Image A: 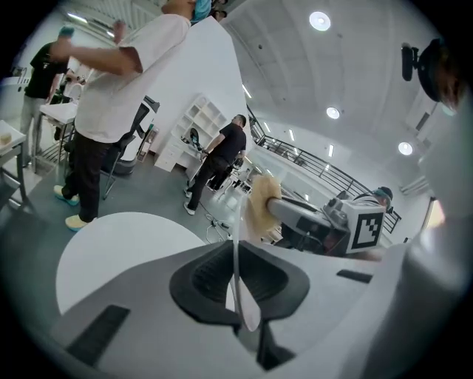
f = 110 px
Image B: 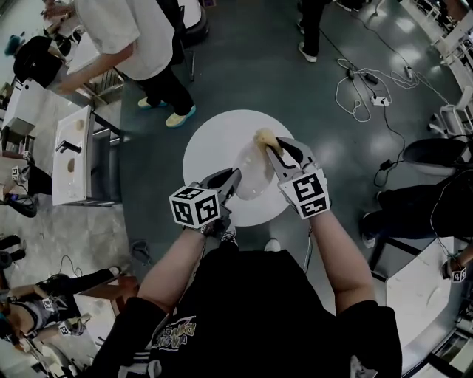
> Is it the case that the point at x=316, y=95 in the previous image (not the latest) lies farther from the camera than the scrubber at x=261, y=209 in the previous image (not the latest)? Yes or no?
Yes
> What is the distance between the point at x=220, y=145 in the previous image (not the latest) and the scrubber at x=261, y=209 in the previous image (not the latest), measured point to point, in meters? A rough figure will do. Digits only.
1.5
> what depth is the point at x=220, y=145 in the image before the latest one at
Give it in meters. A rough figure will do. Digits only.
1.5
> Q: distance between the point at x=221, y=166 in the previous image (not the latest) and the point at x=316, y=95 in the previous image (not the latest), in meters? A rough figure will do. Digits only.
5.4
